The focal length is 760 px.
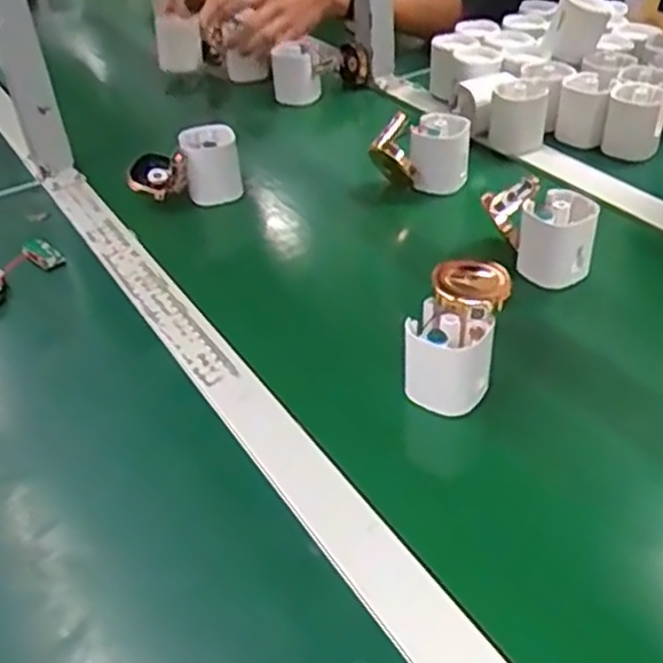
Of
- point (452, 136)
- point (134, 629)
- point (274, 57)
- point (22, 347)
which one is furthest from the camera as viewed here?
point (274, 57)

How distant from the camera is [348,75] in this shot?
3.266 feet

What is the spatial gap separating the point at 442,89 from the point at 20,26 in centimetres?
46.6

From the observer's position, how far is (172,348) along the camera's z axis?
23.11 inches

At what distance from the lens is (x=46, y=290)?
67.1 cm

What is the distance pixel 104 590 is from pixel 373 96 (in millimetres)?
771

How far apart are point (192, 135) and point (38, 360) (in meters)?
0.282

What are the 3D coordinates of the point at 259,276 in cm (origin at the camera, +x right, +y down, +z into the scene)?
(-8.4, -6.4, 88.3)

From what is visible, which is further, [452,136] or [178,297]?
[452,136]

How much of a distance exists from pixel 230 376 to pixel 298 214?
0.496 m

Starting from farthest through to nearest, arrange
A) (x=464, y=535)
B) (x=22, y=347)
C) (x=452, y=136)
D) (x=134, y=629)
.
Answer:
(x=452, y=136), (x=22, y=347), (x=464, y=535), (x=134, y=629)

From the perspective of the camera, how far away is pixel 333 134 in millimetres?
1019

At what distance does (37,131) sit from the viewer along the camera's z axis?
0.791m

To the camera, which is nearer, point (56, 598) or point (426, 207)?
point (56, 598)

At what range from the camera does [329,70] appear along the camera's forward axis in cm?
97.2

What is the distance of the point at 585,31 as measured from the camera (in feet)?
2.802

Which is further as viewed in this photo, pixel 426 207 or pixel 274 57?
pixel 274 57

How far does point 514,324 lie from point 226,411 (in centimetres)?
24.7

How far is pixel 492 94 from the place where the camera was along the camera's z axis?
31.89 inches

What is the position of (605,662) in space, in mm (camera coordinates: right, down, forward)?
(206, 249, 556)

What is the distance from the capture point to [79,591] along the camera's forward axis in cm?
43.3

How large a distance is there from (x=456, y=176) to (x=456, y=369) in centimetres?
31.8

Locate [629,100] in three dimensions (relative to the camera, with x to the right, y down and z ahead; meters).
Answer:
(0.302, -0.235, 0.767)
